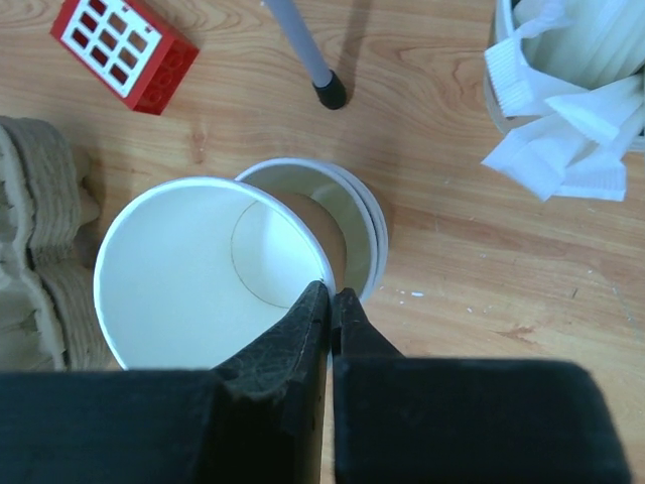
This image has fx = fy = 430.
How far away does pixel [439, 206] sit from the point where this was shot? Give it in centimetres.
30.0 centimetres.
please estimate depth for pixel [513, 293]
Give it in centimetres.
29.2 centimetres.
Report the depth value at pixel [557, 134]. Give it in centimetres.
8.4 centimetres.
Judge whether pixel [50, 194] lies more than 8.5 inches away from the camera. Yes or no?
Yes.
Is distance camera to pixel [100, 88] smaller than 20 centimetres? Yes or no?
No.
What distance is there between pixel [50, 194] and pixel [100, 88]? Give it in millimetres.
110 millimetres.
